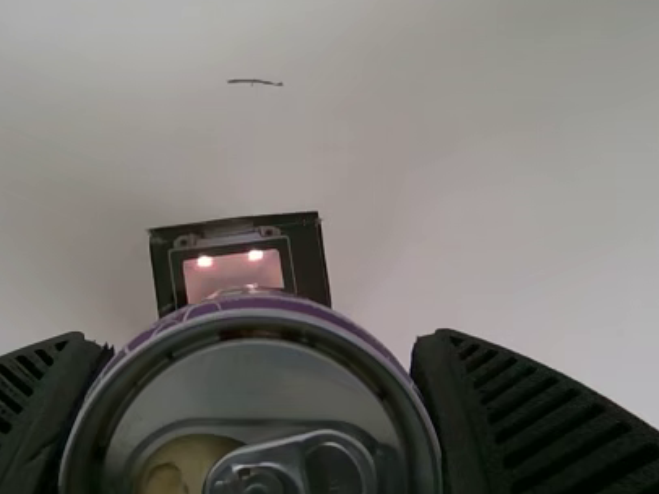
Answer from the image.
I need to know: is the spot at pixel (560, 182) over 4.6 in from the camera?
Yes.
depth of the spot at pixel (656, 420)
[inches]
11.4 in.
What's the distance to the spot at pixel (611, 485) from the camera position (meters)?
0.079 m.
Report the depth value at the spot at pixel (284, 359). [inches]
3.8 in.
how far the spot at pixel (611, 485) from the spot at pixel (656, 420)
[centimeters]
24.4 cm.
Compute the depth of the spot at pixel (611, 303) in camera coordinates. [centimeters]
29.0 cm.
